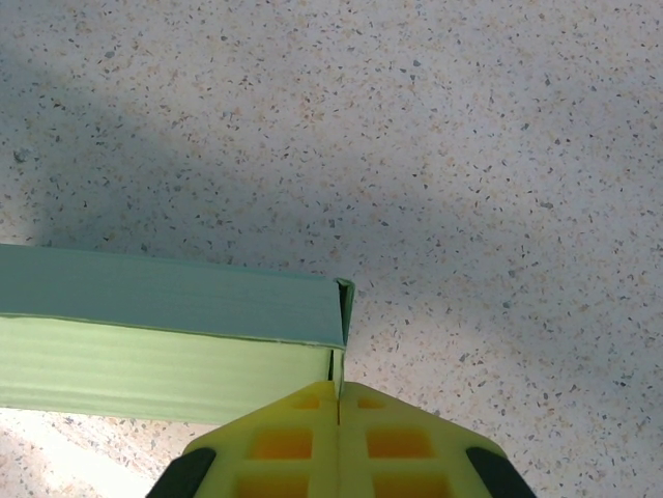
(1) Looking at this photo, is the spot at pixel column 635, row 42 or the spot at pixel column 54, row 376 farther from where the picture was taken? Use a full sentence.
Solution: When the spot at pixel column 635, row 42 and the spot at pixel column 54, row 376 are compared by camera distance, the farther is the spot at pixel column 635, row 42.
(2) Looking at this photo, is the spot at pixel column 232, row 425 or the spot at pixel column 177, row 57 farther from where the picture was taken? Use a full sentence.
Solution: When the spot at pixel column 232, row 425 and the spot at pixel column 177, row 57 are compared by camera distance, the farther is the spot at pixel column 177, row 57.
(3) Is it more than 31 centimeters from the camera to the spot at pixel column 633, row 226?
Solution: No
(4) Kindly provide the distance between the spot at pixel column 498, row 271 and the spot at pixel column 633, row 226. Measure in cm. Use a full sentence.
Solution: The segment joining the spot at pixel column 498, row 271 and the spot at pixel column 633, row 226 has a length of 8.4 centimeters.
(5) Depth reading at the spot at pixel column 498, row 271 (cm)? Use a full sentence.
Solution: Seen from the camera, the spot at pixel column 498, row 271 lies at a depth of 21.9 centimeters.
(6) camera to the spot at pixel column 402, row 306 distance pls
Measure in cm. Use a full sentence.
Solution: In this image, the depth of the spot at pixel column 402, row 306 is roughly 21.3 centimeters.
